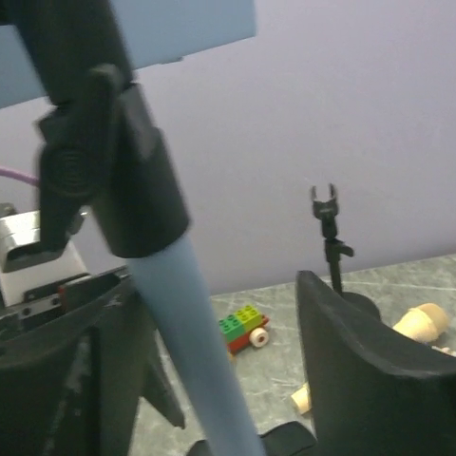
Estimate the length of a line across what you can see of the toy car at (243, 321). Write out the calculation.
Physical span ~ 5.6 cm
Opposite edges: (239, 309), (251, 344)
Span in pixels = sqrt((251 - 239)**2 + (344 - 309)**2) = 37 px
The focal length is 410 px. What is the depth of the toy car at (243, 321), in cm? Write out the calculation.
Distance from the camera = focal length * physical span / span in pixels = 410 * 5.6 / 37 = 62.1 cm
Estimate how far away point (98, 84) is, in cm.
8.7
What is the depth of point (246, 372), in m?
0.59
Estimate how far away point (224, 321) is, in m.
0.63
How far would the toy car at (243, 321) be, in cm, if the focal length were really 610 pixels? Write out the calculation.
Distance from the camera = focal length * physical span / span in pixels = 610 * 5.6 / 37 = 92.3 cm
